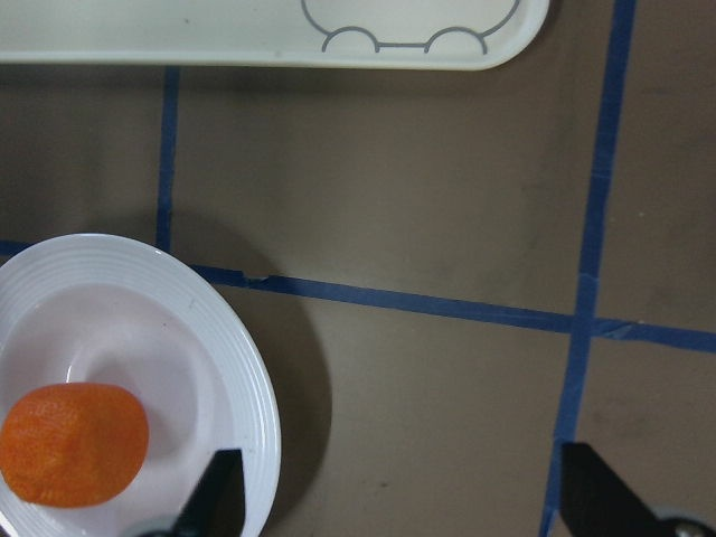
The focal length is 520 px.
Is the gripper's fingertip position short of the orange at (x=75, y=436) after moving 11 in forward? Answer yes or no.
no

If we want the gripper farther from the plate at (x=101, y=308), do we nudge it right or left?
right

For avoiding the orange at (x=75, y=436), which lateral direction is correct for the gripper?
right

